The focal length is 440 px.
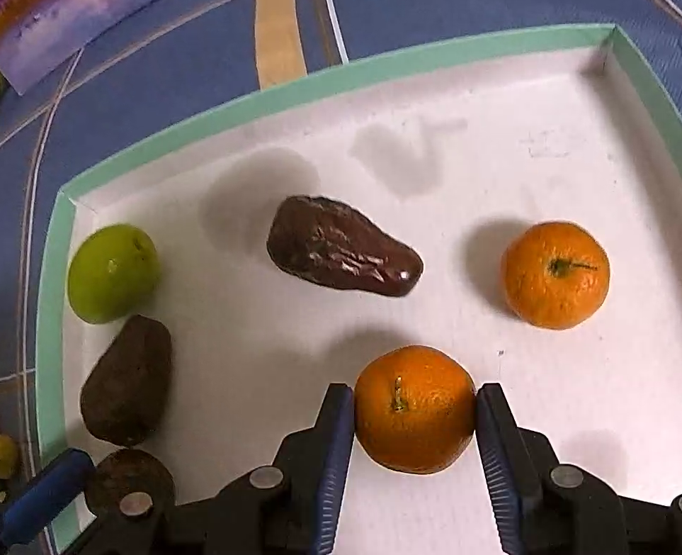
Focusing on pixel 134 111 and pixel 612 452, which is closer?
pixel 612 452

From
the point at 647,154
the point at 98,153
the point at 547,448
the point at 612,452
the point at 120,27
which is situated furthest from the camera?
the point at 120,27

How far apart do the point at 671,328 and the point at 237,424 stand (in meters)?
0.170

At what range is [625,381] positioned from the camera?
124 millimetres

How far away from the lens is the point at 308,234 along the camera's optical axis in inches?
5.73

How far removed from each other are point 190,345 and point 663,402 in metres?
0.188

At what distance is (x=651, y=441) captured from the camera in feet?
0.377

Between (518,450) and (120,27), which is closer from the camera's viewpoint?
(518,450)

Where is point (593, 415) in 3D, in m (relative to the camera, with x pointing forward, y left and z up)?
(0.125, -0.085, -0.048)

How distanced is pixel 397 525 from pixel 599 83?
20.4 cm

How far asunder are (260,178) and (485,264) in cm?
10.6

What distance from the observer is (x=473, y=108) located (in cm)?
17.3

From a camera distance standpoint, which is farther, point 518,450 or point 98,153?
point 98,153

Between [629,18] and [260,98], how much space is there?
19.9 centimetres

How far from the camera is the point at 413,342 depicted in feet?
0.497

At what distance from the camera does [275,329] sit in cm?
16.9

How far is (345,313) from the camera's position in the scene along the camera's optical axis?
0.162m

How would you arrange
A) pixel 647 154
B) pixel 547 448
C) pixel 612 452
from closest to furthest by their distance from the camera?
pixel 547 448, pixel 612 452, pixel 647 154

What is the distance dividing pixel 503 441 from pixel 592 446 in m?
0.064

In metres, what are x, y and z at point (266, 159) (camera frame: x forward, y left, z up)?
(0.195, 0.036, 0.054)

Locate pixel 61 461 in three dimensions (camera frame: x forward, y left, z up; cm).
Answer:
(14.5, 12.3, -7.5)

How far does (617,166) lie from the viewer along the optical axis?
5.78 inches

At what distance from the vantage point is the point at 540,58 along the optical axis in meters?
0.158
